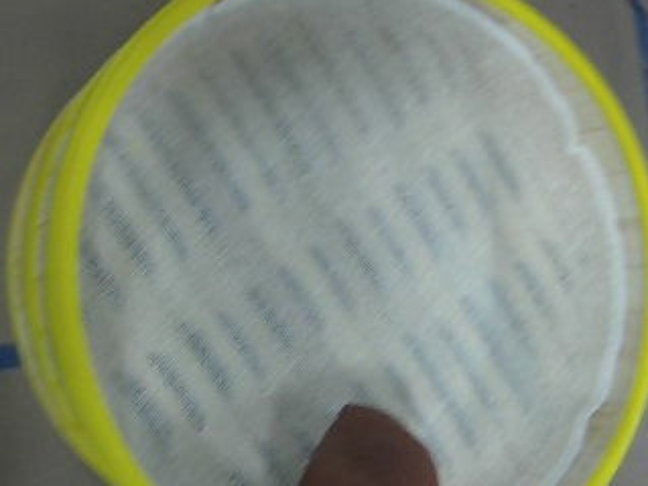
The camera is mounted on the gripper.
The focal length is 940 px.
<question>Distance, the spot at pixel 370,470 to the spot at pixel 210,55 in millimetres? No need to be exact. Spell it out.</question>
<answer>One hundred forty-seven millimetres.</answer>
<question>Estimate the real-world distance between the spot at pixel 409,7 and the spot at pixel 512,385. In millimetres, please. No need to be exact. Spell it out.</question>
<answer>One hundred forty-six millimetres.</answer>
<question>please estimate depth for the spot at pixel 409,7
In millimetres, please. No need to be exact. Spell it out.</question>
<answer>Three hundred thirty-two millimetres.</answer>
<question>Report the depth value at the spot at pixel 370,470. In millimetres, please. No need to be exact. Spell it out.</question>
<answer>Three hundred thirteen millimetres.</answer>
